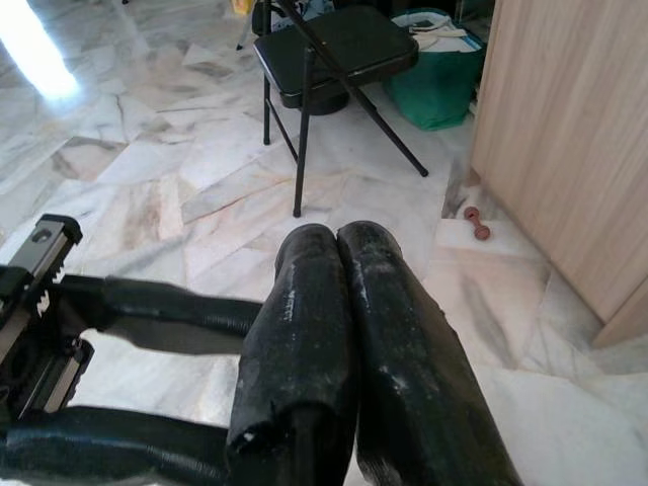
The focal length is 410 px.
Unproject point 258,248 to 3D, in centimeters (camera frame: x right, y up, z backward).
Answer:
(-19.1, -2.3, -119.2)

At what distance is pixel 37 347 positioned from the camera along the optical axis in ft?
0.47

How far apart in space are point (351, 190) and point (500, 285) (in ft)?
1.72

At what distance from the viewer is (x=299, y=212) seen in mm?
1234

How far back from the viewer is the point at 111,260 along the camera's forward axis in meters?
1.24

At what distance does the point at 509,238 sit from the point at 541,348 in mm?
315

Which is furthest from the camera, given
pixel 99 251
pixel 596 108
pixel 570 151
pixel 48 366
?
pixel 99 251

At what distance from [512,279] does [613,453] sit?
395 millimetres

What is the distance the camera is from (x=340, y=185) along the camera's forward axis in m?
1.31

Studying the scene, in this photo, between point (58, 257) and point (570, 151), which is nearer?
point (58, 257)

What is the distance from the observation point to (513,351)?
896mm

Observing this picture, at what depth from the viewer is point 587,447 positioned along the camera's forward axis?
77.1 centimetres

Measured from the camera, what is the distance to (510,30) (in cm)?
83.3

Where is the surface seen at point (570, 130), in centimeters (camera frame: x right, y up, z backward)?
(46.5, 20.9, -75.9)

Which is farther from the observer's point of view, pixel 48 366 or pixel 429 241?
pixel 429 241

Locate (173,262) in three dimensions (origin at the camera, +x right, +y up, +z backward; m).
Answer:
(-0.446, -0.065, -1.203)

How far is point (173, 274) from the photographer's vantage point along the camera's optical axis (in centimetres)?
117.5

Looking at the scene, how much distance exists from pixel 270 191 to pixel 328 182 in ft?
0.63

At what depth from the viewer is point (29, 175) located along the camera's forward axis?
1591 millimetres

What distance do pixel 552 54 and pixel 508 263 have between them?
503 millimetres

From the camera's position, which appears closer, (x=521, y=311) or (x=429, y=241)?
(x=521, y=311)

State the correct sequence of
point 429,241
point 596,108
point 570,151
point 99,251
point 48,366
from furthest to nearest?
point 99,251
point 429,241
point 570,151
point 596,108
point 48,366

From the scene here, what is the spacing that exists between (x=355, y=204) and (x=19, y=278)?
1.14 metres
